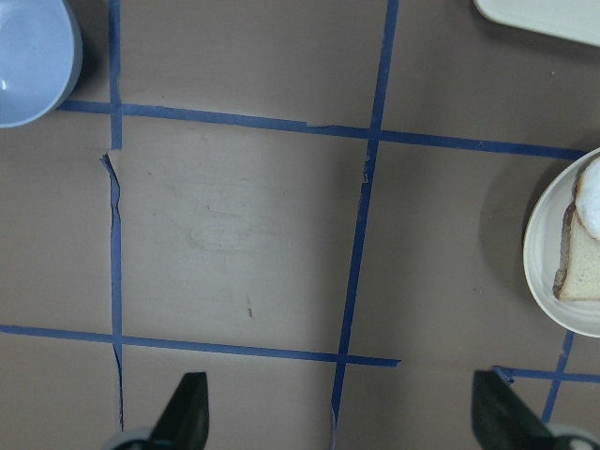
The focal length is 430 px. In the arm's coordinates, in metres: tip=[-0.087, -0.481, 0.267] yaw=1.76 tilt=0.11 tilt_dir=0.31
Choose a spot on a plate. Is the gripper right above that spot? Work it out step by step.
Plate: pixel (577, 316)
Going straight down, the gripper lands at: (313, 224)
Offset right in the image ≈ 0.265 m
Offset up in the image ≈ -0.098 m
Image right, in the arm's axes = (cos(yaw), sin(yaw)) = (cos(1.76), sin(1.76)) = (-0.188, 0.982)
Image up, in the arm's axes = (-sin(yaw), cos(yaw)) = (-0.982, -0.188)
Move = offset right × image right + offset up × image up = 0.265 × (-0.188, 0.982) + (-0.098) × (-0.982, -0.188) = (0.046, 0.279) m
Target = tip + move = (-0.087, -0.481) + (0.046, 0.279) = (-0.041, -0.202) m
Length of the move = √(0.046² + 0.279²) = 0.283 m
Lined up (within 0.02 m)? 0.283 ≥ 0.02, so no
